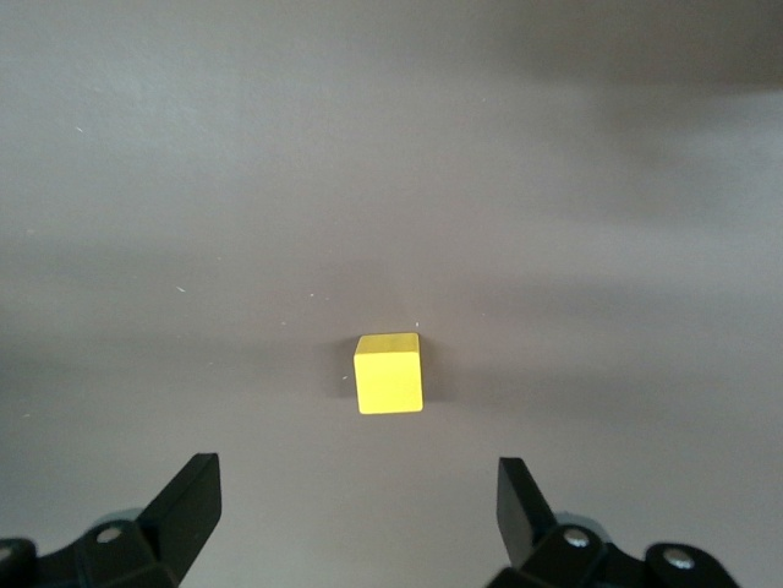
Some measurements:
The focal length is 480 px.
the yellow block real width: 1.9 inches
